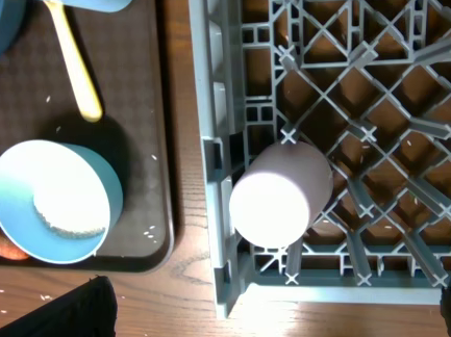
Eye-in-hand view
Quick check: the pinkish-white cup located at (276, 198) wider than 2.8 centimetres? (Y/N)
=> Y
